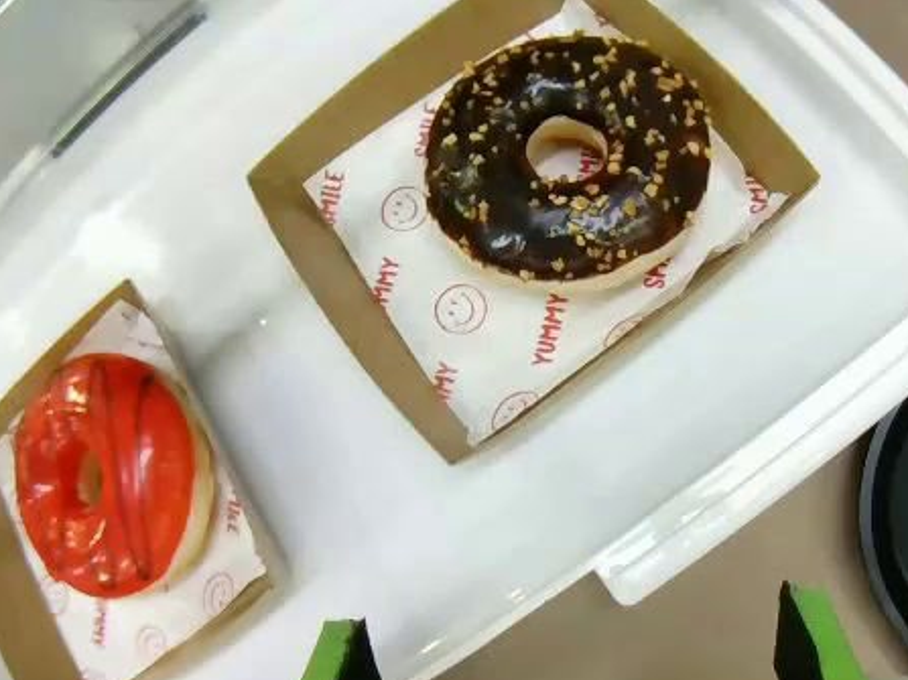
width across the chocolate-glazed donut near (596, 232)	9.0cm.
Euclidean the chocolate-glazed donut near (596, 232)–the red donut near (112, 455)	17.7cm.
